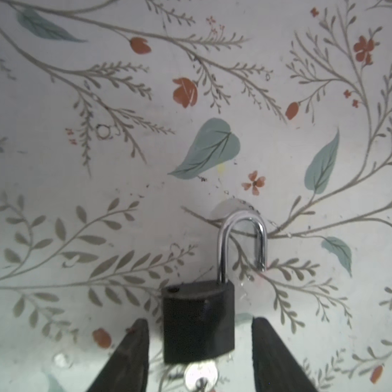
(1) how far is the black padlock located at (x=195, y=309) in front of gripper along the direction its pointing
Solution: Roughly 0.8cm.
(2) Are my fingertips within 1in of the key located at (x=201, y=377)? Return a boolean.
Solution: False
